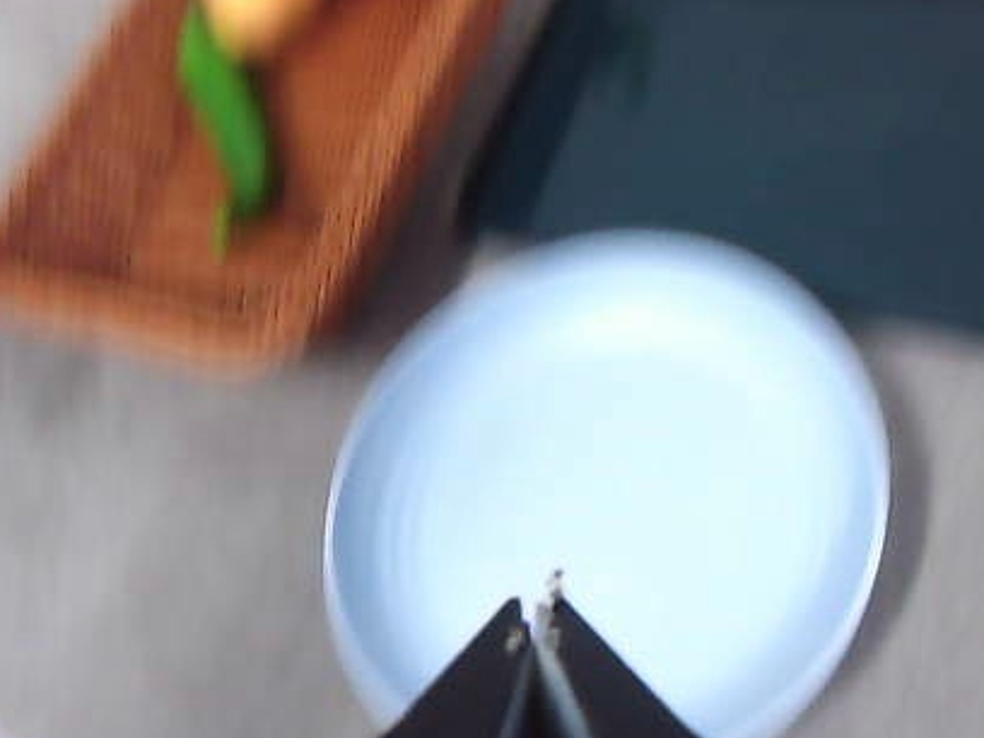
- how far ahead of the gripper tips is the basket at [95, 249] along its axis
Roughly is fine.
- Roughly 37 cm.
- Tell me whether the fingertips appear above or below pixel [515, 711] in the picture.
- Above.
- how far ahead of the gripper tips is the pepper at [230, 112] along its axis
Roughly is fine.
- Roughly 39 cm.
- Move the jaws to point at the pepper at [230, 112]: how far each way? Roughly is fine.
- 14 cm to the left; 2 cm up.
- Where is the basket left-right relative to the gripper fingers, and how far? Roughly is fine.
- 20 cm to the left.
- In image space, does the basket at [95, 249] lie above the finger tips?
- Yes.
